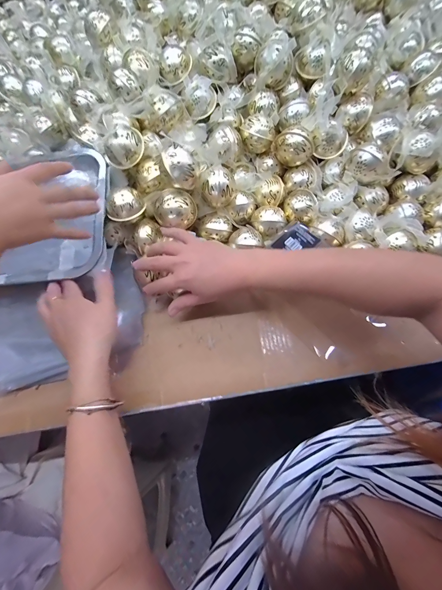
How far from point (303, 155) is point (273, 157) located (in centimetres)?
5.5

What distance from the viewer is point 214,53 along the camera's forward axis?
1.310ft

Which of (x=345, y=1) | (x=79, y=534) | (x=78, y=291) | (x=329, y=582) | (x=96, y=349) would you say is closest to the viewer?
(x=329, y=582)

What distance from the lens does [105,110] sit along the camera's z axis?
401mm

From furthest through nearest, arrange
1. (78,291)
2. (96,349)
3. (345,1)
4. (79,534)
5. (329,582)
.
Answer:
(345,1), (78,291), (96,349), (79,534), (329,582)

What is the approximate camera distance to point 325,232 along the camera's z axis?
368mm

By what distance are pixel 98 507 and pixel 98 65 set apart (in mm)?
630

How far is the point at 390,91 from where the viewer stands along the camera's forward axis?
42.0 cm

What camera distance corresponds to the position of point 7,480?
0.526 meters

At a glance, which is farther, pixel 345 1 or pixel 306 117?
pixel 345 1

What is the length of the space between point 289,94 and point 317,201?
0.208 metres

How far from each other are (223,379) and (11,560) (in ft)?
1.301

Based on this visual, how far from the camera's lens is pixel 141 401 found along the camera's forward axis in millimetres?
355

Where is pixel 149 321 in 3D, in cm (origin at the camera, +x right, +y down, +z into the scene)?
(-10.9, 4.0, 39.1)

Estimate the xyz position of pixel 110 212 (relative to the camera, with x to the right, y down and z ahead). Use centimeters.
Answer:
(-16.1, -12.0, 37.6)

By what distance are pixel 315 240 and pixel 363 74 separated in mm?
254

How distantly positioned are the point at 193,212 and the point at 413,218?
31.4 cm

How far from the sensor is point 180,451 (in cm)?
103.1

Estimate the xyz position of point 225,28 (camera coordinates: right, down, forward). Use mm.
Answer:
(7, -416, 406)

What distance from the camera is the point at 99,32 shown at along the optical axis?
0.425m

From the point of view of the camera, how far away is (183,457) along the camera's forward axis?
1.022 m

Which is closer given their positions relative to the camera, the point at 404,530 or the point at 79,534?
the point at 404,530

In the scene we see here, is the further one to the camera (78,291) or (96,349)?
(78,291)
